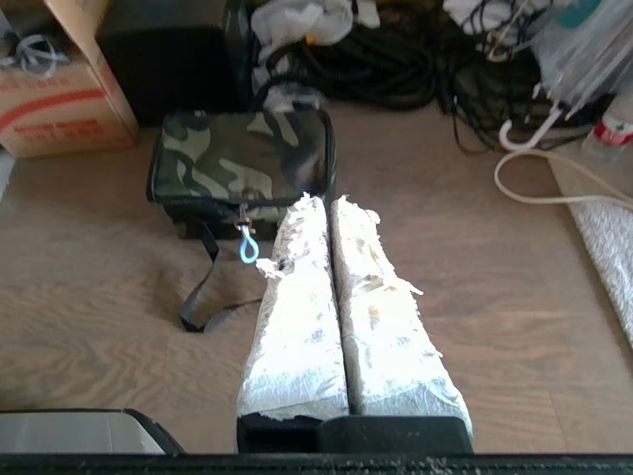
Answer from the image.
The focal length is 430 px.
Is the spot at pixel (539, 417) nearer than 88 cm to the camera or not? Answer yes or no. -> yes
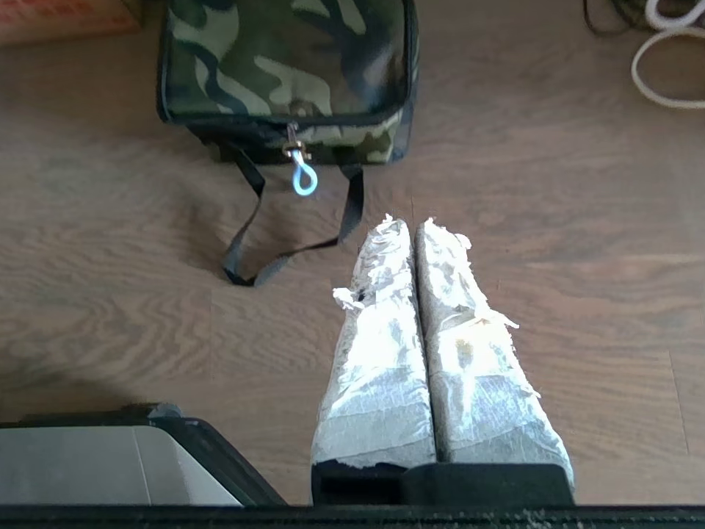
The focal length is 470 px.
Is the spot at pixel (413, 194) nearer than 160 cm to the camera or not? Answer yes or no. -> yes
